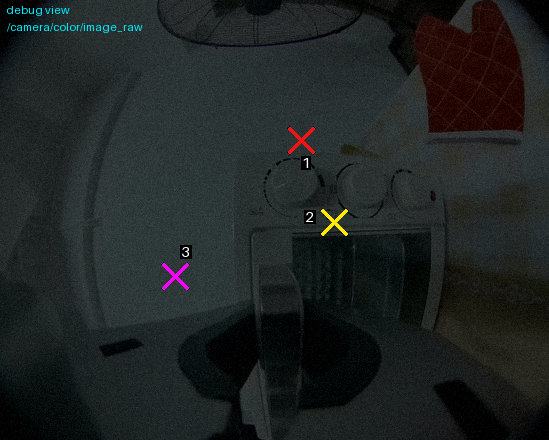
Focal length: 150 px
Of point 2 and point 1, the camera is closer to point 2.
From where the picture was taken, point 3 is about 50.0 cm away.
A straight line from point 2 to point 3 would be 62.5 cm long.
